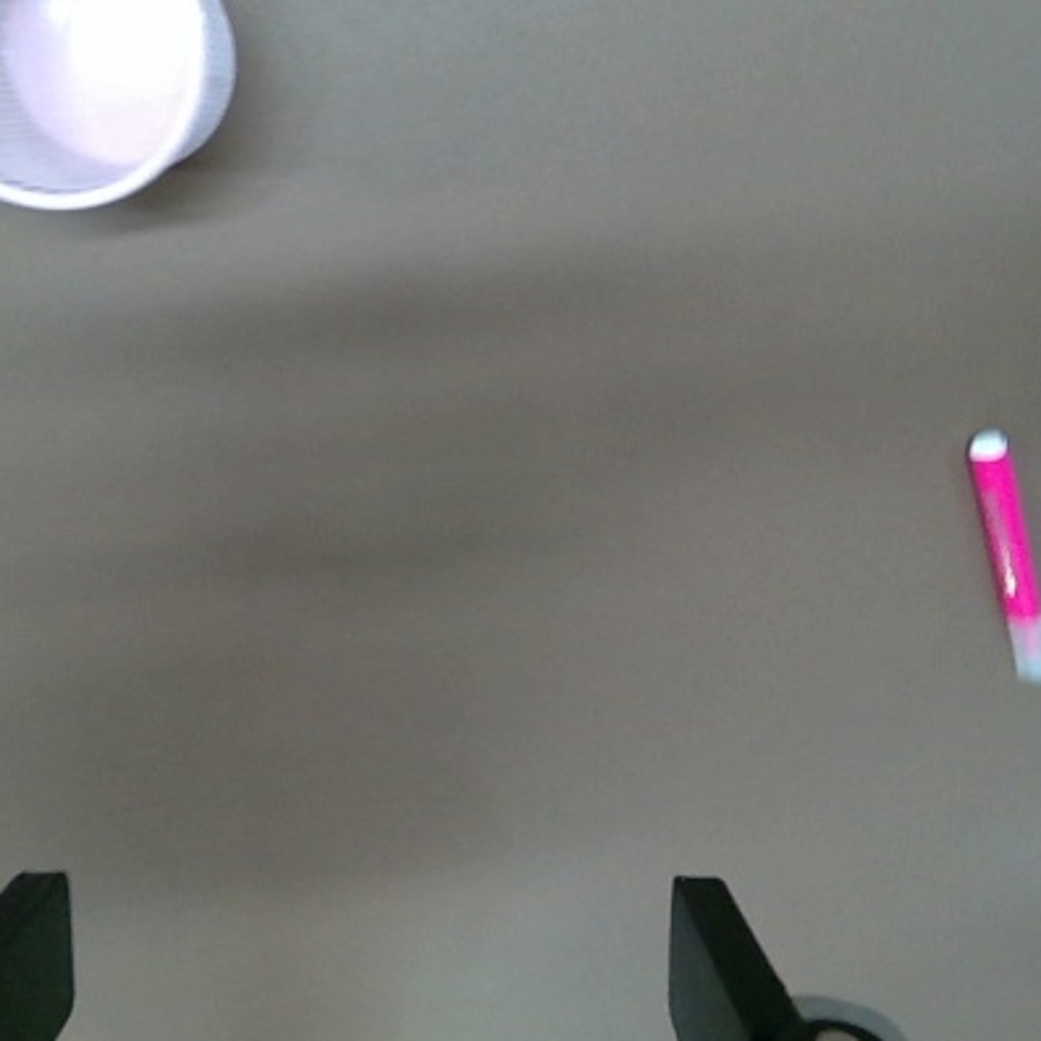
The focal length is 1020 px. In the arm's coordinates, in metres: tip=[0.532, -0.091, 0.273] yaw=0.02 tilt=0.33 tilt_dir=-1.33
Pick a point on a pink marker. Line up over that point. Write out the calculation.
Pink marker: at (992, 457)
Spot straight below the gripper: (359, 405)
Error right in the picture ≈ 0.272 m
Error up in the picture ≈ -0.034 m
Picture right, in the arm's axes = (cos(yaw), sin(yaw)) = (cos(0.02), sin(0.02)) = (1.000, 0.020)
Picture up, in the arm's axes = (-sin(yaw), cos(yaw)) = (-0.020, 1.000)
Move = error right × picture right + error up × picture up = 0.272 × (1.000, 0.020) + (-0.034) × (-0.020, 1.000) = (0.273, -0.029) m
New position = tip + move = (0.532, -0.091) + (0.273, -0.029) = (0.805, -0.120) m
Length of the move = √(0.273² + (-0.029)²) = 0.275 m
Lined up to begin with (within 0.02 m)? 0.275 ≥ 0.02, so no
